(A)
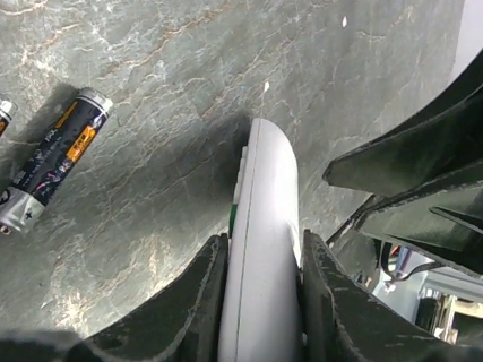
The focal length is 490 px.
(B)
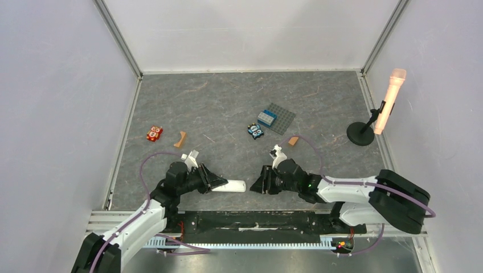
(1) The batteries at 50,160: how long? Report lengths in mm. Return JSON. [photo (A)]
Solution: {"estimate_mm": 42}
